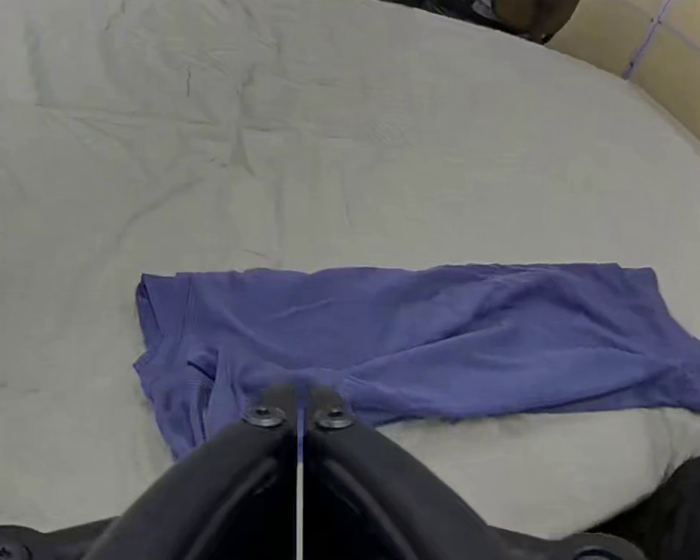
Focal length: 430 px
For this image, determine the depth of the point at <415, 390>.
approximately 32.0 centimetres

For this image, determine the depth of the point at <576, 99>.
approximately 86.6 centimetres

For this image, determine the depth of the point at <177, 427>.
approximately 25.7 centimetres

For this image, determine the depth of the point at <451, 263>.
approximately 42.9 centimetres

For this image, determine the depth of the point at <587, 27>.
approximately 182.5 centimetres

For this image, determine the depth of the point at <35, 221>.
approximately 31.4 centimetres

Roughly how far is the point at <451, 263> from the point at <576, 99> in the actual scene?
approximately 73.3 centimetres

